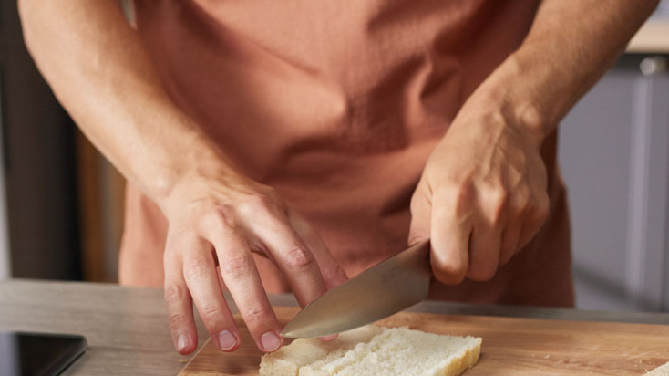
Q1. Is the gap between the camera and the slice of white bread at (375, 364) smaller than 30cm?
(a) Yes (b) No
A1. (b)

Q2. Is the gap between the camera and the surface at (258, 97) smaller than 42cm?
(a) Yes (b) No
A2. (b)

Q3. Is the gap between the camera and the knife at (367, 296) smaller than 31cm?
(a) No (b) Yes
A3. (a)

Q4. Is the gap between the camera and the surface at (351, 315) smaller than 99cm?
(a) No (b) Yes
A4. (b)

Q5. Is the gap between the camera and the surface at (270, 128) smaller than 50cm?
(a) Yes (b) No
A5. (b)

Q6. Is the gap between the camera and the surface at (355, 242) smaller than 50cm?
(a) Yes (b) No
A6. (b)

